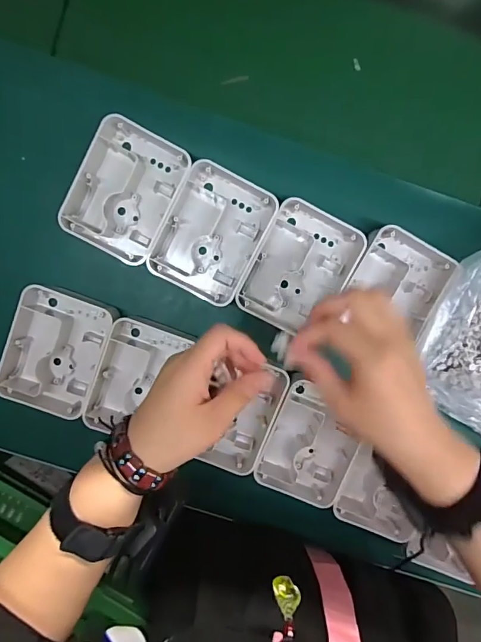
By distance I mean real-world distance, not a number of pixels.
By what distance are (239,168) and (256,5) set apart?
167 millimetres

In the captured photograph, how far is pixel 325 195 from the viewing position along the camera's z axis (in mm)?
490

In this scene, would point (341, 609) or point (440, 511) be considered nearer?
point (440, 511)

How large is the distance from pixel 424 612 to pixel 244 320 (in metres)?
0.380

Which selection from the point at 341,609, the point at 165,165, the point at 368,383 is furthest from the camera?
the point at 165,165

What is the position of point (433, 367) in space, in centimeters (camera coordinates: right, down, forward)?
(21.4, 5.1, 47.0)

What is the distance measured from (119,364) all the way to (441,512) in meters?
0.347

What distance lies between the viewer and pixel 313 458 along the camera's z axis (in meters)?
0.500

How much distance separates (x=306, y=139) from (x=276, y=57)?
3.62 inches

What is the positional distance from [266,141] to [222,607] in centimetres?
47.4

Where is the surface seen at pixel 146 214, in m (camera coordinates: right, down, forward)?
(-0.104, -0.117, 0.466)

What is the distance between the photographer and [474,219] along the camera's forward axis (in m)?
0.466

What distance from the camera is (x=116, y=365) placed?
0.480 m

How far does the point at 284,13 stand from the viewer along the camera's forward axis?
0.455 metres

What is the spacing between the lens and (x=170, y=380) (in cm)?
28.6

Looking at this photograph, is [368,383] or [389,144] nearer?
[368,383]

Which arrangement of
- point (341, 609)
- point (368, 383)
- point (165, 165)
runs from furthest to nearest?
point (165, 165)
point (341, 609)
point (368, 383)

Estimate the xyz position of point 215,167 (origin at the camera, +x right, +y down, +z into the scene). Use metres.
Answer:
(-0.025, -0.156, 0.431)

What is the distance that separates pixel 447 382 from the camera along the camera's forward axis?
464 millimetres

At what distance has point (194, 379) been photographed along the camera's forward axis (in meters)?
0.284

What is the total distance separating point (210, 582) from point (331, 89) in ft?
1.756

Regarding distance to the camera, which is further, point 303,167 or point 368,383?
point 303,167

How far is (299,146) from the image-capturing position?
1.600 ft
